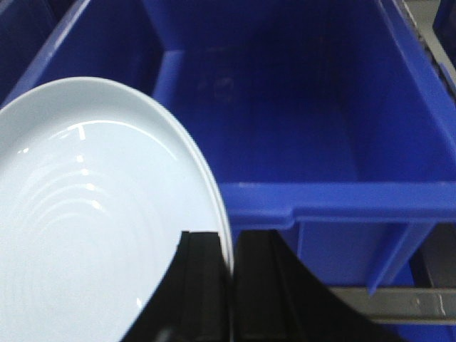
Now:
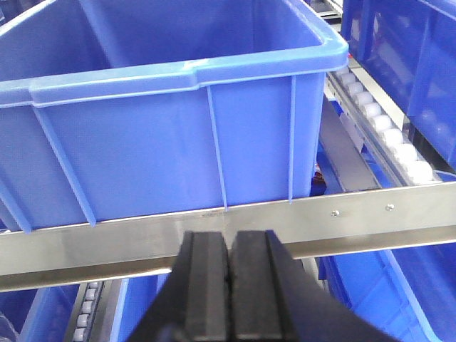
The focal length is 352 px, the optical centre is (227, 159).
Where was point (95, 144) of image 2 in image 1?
hidden
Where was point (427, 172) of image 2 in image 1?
out of view
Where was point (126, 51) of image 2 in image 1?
[181, 38]
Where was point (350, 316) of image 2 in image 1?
on the gripper
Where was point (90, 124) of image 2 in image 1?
hidden
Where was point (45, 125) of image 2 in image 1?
hidden
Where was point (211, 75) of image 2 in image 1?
[310, 212]
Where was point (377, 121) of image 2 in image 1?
out of view
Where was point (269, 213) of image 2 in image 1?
hidden
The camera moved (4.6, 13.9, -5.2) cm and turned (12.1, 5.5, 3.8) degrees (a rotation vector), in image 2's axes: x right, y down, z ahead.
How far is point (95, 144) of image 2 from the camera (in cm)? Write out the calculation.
Match in image 1: hidden, so can't triangulate
Depth by eye ≈ 30.9 cm
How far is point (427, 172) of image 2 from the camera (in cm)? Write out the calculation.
Match in image 1: out of view, so can't triangulate
Depth by eye ≈ 41.5 cm
